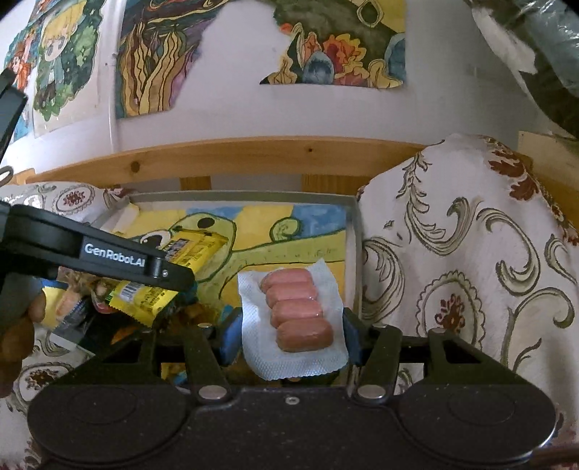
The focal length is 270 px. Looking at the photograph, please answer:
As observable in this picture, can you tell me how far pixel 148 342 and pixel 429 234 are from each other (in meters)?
0.228

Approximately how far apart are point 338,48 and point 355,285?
14.76 inches

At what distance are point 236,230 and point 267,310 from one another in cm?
19.8

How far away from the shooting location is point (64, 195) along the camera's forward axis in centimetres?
30.6

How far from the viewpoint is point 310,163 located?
36.5 cm

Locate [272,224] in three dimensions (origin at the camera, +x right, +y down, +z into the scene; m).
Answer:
(-0.024, -0.030, 0.324)

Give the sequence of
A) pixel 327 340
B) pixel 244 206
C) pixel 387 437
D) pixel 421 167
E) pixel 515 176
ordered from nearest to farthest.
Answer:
pixel 387 437, pixel 327 340, pixel 515 176, pixel 421 167, pixel 244 206

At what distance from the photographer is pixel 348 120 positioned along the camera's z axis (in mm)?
394

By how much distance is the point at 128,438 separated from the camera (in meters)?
0.036

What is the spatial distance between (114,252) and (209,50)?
1.350 ft

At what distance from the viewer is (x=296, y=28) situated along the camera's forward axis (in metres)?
0.326

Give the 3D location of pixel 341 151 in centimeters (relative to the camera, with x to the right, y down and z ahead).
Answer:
(6.8, -13.7, 35.6)

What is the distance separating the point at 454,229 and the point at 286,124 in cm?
31.2

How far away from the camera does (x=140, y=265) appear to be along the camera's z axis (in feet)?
0.420

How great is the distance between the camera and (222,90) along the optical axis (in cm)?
38.1

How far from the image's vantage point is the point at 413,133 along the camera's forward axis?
0.392m

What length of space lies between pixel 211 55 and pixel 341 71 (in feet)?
0.715

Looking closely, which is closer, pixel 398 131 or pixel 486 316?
pixel 486 316

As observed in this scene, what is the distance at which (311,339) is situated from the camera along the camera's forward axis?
0.122 m

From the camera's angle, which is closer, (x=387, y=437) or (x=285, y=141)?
(x=387, y=437)

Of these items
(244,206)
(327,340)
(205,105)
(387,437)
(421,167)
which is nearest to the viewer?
(387,437)

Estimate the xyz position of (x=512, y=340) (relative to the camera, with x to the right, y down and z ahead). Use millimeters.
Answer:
(132, 55, 115)

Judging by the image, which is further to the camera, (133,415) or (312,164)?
(312,164)
